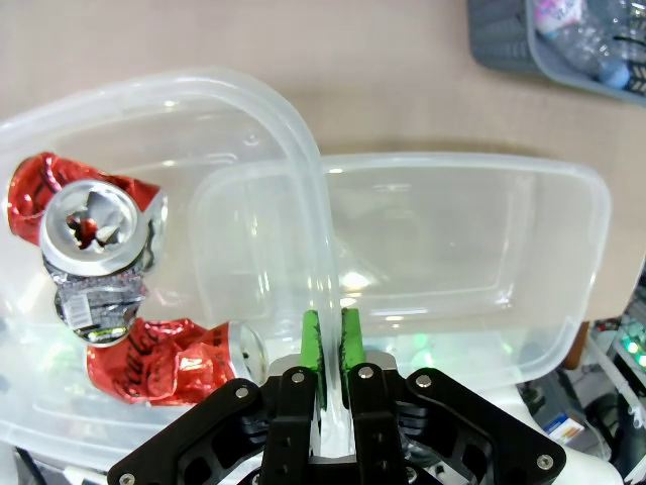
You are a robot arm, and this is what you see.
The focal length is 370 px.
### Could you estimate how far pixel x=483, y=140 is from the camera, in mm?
About 305 millimetres

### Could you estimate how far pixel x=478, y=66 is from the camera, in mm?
About 276 millimetres

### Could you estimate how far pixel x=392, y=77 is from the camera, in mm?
About 284 millimetres

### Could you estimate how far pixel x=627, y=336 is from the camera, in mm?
About 1452 millimetres

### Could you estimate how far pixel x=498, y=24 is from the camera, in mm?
About 205 millimetres

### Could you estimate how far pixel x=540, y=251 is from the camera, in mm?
About 352 millimetres

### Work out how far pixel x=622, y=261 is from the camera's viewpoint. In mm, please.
About 359 millimetres

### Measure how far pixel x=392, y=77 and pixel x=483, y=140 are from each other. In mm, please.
About 103 millimetres

